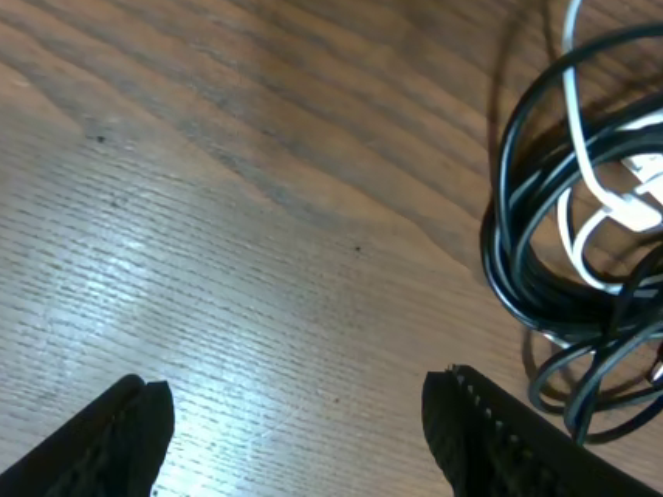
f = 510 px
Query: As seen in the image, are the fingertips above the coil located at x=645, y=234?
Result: No.
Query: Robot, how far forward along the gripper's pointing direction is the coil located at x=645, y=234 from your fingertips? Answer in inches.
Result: About 4.4 in along the axis.
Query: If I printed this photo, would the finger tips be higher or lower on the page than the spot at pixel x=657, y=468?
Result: The finger tips are higher in the photo.
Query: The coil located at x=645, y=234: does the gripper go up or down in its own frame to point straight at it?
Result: It's down in the gripper's frame.
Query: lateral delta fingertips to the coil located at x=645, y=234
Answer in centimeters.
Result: Close to 14.7 cm right.
